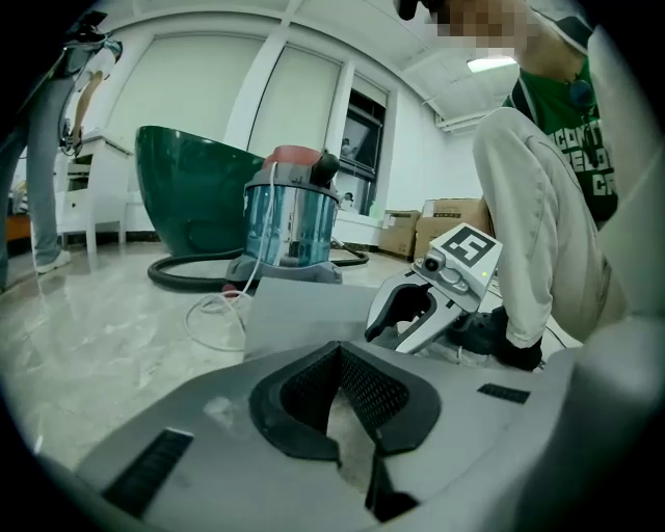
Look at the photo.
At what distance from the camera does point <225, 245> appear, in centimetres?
74.9 centimetres
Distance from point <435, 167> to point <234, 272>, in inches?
128.1 inches
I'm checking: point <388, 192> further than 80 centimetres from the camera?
yes
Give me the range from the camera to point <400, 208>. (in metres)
2.032 metres
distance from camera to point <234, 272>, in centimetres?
37.4 centimetres
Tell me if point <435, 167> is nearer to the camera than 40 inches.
no
